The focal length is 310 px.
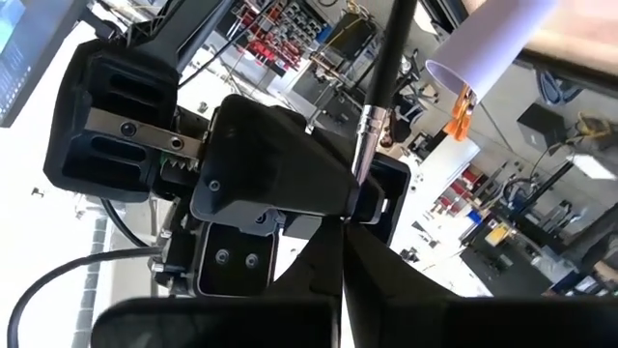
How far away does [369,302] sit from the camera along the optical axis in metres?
0.070

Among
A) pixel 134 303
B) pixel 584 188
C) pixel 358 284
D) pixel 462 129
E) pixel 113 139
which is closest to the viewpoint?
pixel 134 303

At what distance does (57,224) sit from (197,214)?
13.070ft

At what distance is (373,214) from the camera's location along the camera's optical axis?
11.3cm

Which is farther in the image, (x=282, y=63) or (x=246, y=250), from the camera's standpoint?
(x=282, y=63)

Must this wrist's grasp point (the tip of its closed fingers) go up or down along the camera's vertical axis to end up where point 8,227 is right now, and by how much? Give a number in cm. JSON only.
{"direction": "down", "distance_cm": 43.2}

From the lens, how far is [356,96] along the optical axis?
4206 mm

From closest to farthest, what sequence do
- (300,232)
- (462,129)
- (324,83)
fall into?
(300,232), (462,129), (324,83)

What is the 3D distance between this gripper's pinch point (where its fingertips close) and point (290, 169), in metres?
0.031

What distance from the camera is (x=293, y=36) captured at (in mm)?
5208

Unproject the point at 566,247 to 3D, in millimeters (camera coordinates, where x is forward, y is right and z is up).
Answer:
(2453, 2019, -563)

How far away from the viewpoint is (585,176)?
2.954 metres

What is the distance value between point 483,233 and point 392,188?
10.135 ft

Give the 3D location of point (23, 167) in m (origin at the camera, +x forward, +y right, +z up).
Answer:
(2.944, -2.740, 0.087)

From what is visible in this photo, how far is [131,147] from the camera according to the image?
5.61 inches

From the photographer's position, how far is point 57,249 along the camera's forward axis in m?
3.114

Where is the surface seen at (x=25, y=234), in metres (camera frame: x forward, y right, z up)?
(2.869, -2.652, -0.533)

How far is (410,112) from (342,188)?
499.4cm

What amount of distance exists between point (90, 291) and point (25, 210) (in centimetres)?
97.0

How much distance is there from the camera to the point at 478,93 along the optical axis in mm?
334

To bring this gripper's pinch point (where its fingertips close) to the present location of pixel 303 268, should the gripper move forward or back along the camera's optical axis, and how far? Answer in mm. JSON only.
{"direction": "back", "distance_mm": 40}

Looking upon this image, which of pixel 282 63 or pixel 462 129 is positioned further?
pixel 282 63

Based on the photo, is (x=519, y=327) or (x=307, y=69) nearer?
(x=519, y=327)

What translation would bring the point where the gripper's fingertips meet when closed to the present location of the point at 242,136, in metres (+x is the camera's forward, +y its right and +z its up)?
(0.028, -0.040, 0.037)

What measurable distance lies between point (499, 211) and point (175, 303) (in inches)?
128.79

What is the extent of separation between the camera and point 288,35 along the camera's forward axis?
17.130ft

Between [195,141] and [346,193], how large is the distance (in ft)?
0.269
